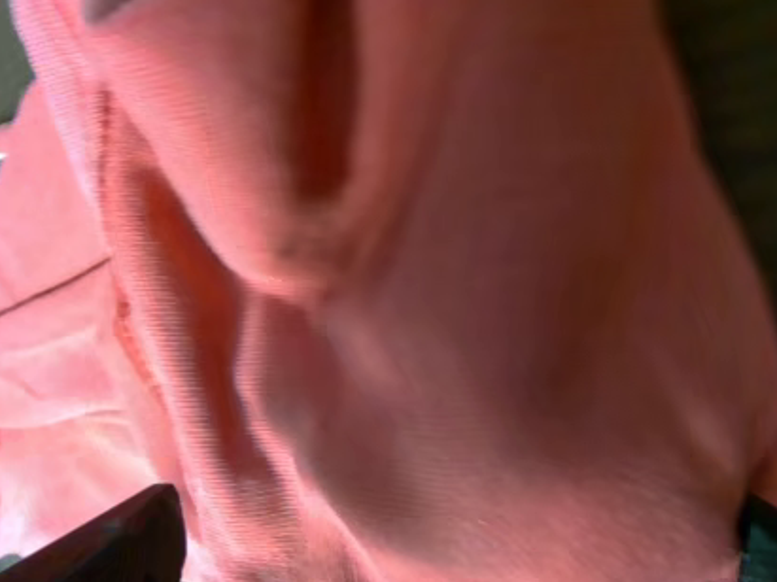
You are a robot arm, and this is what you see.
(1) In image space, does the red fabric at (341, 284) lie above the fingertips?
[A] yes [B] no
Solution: A
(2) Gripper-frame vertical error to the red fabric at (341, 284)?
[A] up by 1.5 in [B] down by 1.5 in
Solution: A
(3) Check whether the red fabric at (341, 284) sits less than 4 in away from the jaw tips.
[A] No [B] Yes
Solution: B
